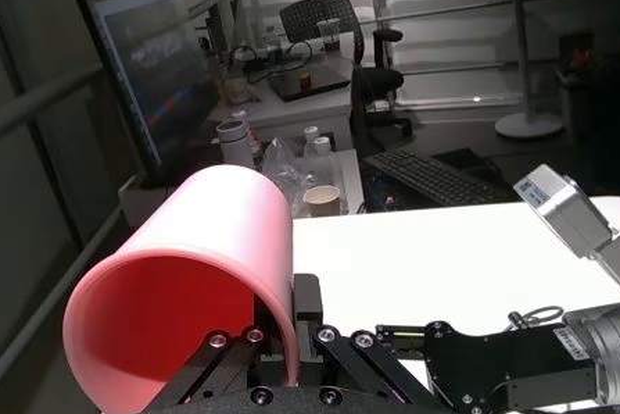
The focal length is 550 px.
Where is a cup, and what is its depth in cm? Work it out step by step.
Position in the image: (322, 199)
Endpoints: (304, 200), (339, 200)
Size in pixels = 339 - 304 = 35 px
Real size ≈ 7.3 cm
Depth = focal length * real size / size in pixels = 550 * 7.3 / 35 = 114.7 cm
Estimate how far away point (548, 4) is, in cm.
299.0
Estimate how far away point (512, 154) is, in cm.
272.7
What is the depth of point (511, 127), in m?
2.998
